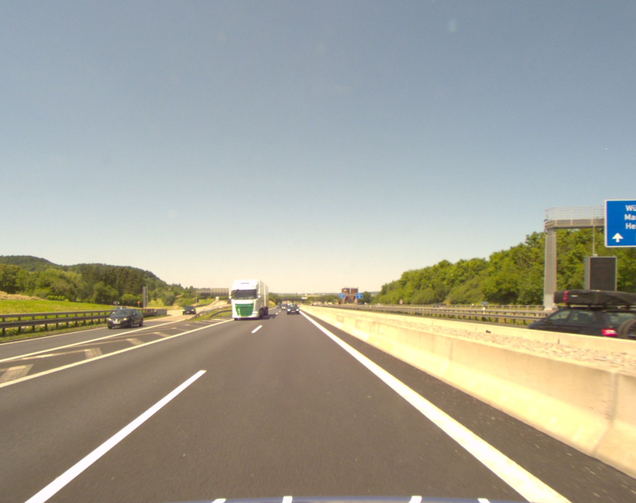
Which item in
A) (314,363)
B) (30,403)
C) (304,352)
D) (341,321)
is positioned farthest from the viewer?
(341,321)

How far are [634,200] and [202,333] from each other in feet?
106

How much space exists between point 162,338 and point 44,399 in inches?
483

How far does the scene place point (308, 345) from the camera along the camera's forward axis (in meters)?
14.0

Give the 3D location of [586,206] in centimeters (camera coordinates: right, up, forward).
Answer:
(1966, 305, 3074)

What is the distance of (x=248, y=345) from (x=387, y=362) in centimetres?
658

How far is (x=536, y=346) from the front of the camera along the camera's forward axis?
28.4ft

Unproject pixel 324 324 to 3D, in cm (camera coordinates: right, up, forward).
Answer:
(30, -517, 2624)

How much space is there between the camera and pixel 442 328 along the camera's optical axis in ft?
45.3

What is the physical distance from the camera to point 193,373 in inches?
343

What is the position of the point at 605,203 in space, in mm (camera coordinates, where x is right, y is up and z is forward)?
(20747, 3185, 30426)

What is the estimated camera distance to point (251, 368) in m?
9.29

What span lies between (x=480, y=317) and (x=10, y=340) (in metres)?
37.2

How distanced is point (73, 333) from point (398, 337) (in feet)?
71.6

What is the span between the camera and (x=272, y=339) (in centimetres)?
1645

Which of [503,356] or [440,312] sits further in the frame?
[440,312]

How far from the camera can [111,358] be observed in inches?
455

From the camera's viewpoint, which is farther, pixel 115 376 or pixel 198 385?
pixel 115 376

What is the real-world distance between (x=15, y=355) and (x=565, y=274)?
231 feet

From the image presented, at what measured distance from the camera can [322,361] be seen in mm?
10229

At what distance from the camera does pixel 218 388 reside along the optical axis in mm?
7141

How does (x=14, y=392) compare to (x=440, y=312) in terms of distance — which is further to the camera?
(x=440, y=312)

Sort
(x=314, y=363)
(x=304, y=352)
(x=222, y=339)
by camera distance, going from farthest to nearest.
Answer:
(x=222, y=339) > (x=304, y=352) > (x=314, y=363)
